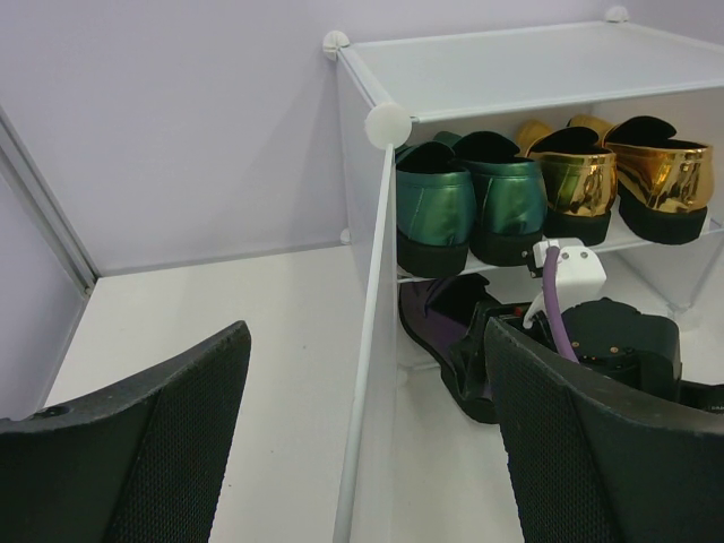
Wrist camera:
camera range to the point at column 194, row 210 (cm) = 71.1
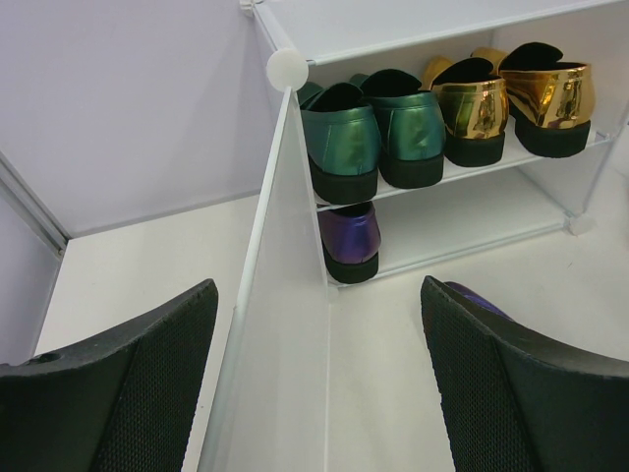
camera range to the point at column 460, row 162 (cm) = 48.7
